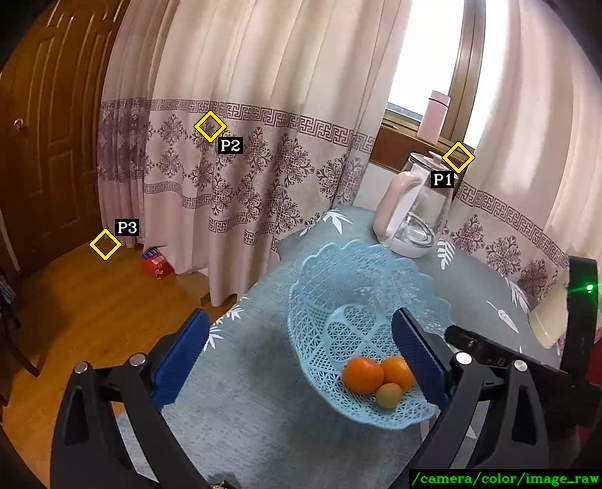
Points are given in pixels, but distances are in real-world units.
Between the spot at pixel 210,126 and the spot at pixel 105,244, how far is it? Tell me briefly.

Close to 114.4 cm.

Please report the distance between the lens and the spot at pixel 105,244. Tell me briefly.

Maybe 116.7 cm.

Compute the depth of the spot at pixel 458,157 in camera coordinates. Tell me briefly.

Estimated at 51.5 cm.

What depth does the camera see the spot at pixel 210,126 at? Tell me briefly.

That's 75.2 cm.

